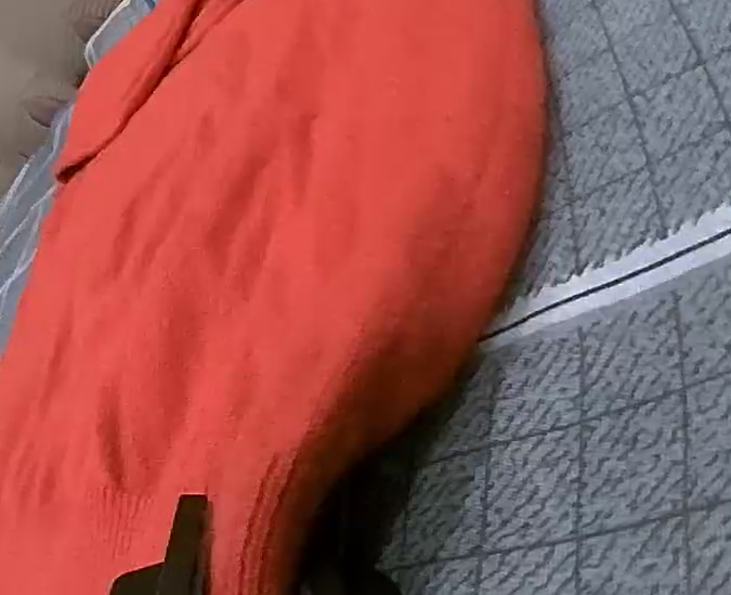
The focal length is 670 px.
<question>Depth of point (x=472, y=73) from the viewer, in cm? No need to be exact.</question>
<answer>About 13 centimetres.</answer>
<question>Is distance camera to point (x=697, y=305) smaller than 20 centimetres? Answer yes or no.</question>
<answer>Yes.</answer>
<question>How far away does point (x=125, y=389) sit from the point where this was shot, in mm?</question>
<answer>About 168 millimetres.</answer>
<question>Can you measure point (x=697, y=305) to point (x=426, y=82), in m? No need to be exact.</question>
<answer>About 0.09 metres.</answer>
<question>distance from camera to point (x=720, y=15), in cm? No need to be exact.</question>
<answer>About 10 centimetres.</answer>
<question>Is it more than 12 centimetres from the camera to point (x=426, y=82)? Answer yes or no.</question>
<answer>Yes.</answer>
